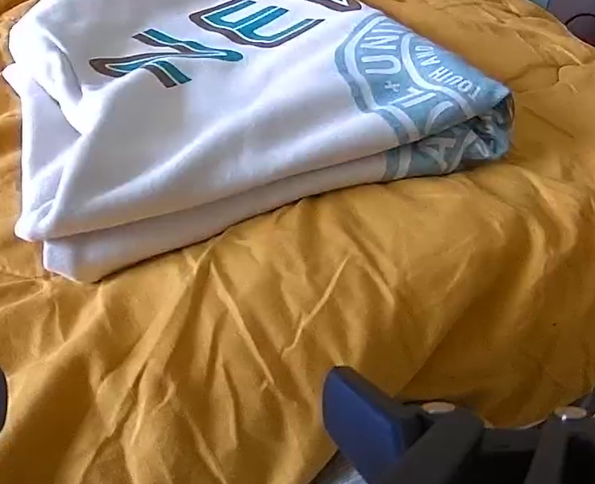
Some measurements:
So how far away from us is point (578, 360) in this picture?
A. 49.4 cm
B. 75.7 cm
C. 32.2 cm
C. 32.2 cm
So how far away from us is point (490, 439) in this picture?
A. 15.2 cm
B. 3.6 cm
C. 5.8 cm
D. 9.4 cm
D. 9.4 cm
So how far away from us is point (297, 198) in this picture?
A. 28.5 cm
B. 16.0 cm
A. 28.5 cm
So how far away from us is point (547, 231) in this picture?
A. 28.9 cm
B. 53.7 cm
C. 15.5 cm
A. 28.9 cm
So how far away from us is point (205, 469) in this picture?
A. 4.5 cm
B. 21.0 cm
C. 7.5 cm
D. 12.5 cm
B. 21.0 cm
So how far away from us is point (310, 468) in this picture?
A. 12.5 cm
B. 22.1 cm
B. 22.1 cm
